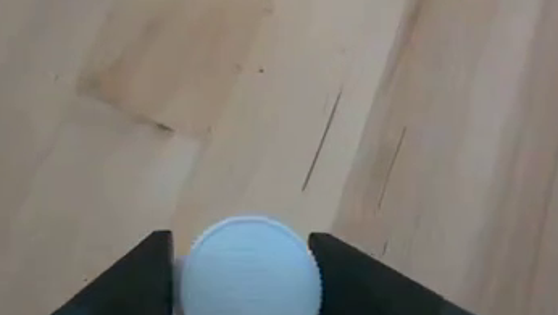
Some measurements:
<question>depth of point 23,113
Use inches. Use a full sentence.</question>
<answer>In this image, the depth of point 23,113 is roughly 5.7 inches.</answer>
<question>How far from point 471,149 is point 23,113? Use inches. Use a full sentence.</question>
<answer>Point 23,113 and point 471,149 sit about 5.5 inches from each other.</answer>
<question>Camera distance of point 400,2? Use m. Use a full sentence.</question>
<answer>The distance between the lens and point 400,2 is 0.182 meters.</answer>
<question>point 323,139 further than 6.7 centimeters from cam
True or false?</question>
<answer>True.</answer>
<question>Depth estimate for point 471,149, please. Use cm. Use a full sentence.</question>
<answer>Point 471,149 appears at a camera distance of 17.6 centimeters.</answer>
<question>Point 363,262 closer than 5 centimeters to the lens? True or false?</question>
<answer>False.</answer>
